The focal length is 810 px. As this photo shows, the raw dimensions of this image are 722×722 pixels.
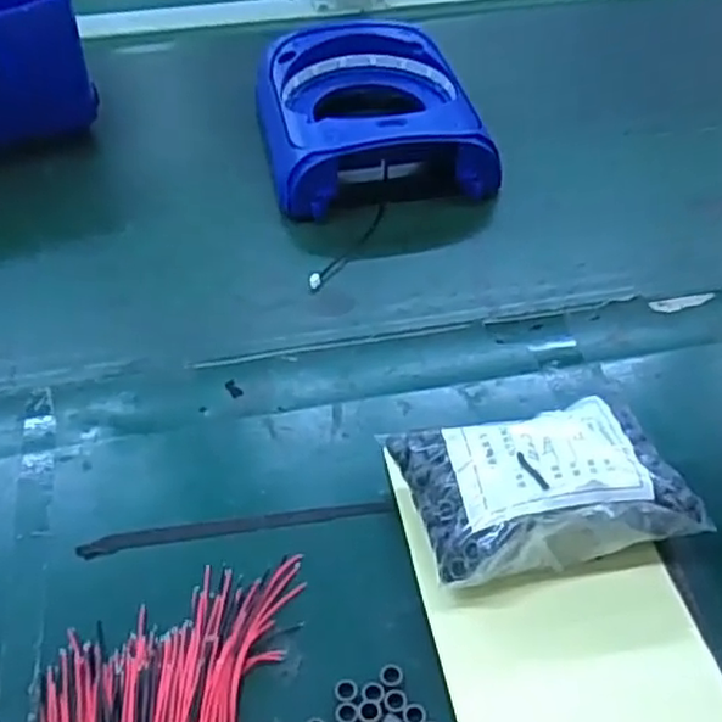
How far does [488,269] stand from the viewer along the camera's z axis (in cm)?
57.7

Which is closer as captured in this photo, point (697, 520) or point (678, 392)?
point (697, 520)

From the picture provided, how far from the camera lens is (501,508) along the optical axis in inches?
14.48

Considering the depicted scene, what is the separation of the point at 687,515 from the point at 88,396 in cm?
33.7

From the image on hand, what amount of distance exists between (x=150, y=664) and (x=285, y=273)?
0.965ft

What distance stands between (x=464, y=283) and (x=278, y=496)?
0.216m

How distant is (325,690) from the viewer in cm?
35.3

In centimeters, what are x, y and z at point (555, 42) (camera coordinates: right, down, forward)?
(19.5, -31.9, 83.0)

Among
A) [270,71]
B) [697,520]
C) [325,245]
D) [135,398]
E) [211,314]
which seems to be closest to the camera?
[697,520]

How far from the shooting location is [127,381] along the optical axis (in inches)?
19.58

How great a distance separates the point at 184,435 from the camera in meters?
0.467

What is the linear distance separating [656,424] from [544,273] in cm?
14.9

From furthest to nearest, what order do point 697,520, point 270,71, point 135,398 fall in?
point 270,71, point 135,398, point 697,520

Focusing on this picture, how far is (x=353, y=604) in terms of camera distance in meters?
0.387

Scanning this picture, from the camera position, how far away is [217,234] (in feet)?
1.964

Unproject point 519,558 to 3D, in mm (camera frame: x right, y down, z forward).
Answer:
(74, 92, 375)

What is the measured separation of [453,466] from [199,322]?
22.4 centimetres

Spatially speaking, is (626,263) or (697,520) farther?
(626,263)

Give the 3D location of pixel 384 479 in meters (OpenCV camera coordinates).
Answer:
(0.013, 0.064, 0.440)

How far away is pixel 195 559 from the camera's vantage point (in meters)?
0.407

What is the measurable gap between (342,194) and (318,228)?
0.044m

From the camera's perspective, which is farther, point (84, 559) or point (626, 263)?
point (626, 263)

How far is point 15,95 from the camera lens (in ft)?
2.015
